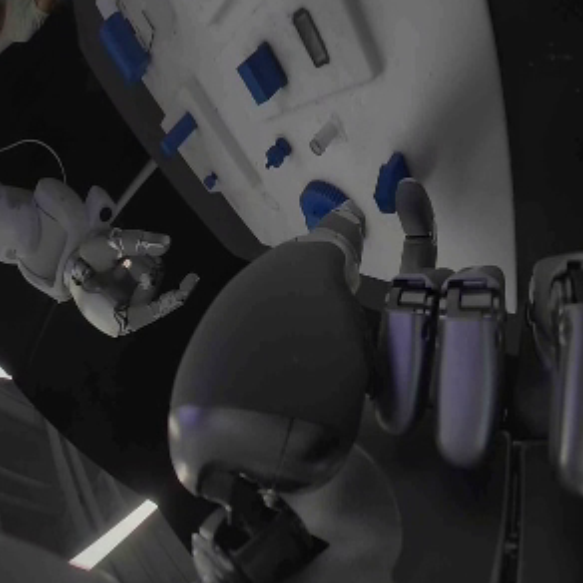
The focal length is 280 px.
Which sits closer to the camera, pixel x=408, y=394 or pixel x=510, y=300, in this frame? -> pixel x=408, y=394
Which sits closer to the camera, pixel x=130, y=286 or pixel x=440, y=162, in this frame? -> pixel x=440, y=162
What's the camera depth reading for pixel x=342, y=100 (centimeters)? No need to be exact. Write numbers in words. -> fourteen centimetres
how far pixel x=254, y=78 from pixel x=440, y=162
In centimeters, please. No need to be exact. Write numbers in words. -> eleven centimetres
How far apart are pixel x=342, y=100 and pixel x=244, y=48 in real space, point to point (centimeters)? No need to be exact. Write numbers in words. -> seven centimetres
What is the distance between pixel x=510, y=300 and pixel x=408, y=394, measured point to point (centimeters)? No need to be exact. Write numbers in words. -> fourteen centimetres
Quick sanity check: pixel x=244, y=48 more than 30 centimetres out from the camera? -> no
